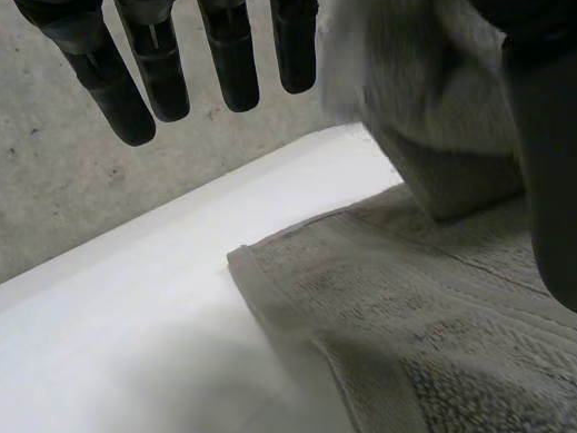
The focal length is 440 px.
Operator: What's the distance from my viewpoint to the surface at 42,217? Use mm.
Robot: approx. 611 mm
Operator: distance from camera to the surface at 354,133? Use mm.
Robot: approx. 818 mm
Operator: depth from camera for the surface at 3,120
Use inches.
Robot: approx. 22.9 in
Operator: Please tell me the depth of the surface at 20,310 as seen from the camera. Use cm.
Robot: approx. 47.1 cm
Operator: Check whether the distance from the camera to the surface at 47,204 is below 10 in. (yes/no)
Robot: no
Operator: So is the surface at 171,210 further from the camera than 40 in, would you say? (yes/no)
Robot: no
